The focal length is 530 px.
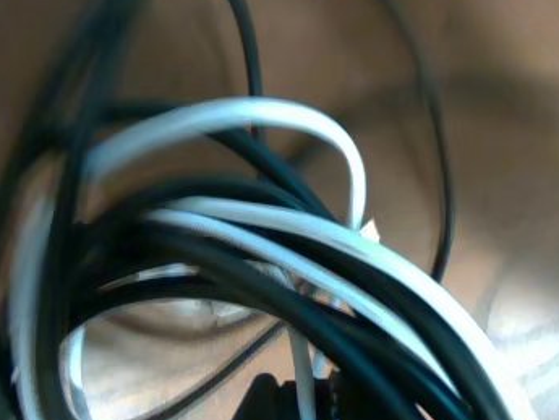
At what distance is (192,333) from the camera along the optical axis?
20.0cm

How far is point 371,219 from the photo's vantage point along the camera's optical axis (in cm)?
24.5

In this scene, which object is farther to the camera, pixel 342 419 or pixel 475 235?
pixel 475 235

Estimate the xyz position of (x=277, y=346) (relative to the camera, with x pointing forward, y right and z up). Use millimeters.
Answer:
(218, 0, -56)

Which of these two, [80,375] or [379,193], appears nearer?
[80,375]

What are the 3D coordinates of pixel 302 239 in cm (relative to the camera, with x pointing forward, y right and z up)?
(10.5, 0.5, -0.6)

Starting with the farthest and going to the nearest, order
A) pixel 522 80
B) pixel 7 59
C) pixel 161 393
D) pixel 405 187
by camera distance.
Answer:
pixel 522 80
pixel 405 187
pixel 161 393
pixel 7 59

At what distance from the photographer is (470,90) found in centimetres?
28.6

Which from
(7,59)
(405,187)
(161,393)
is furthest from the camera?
(405,187)

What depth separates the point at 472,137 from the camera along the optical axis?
28.7 centimetres

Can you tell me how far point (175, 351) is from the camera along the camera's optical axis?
0.198 metres

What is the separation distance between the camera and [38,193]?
0.563 feet

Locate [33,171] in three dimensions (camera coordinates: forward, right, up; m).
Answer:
(0.171, -0.079, 0.013)

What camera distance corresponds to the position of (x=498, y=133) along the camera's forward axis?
298mm

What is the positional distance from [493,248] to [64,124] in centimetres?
22.9

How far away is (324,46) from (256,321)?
0.123 m

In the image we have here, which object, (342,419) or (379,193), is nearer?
(342,419)

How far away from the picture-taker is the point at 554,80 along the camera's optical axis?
330 millimetres

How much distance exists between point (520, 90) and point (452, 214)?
0.101m

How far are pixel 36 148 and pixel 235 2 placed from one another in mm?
95

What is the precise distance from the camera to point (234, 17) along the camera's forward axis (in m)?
0.208

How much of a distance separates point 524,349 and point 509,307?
28mm

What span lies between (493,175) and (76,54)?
0.743ft
